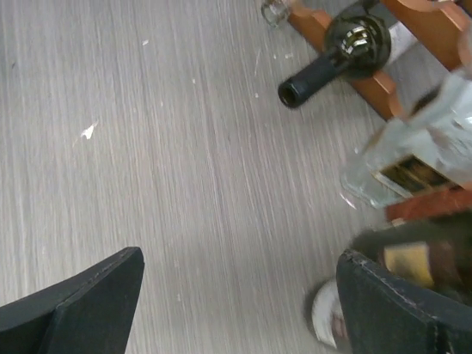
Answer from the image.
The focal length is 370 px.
[request] Could you check if the dark bottle located at (356, 55) is to the left or right of the wine rack located at (437, 21) in this image?
[reply] left
[request] If the camera-carrying gripper advances 50 cm, do the fingertips stop short of the point even with the dark bottle located at (356, 55)?
[reply] no
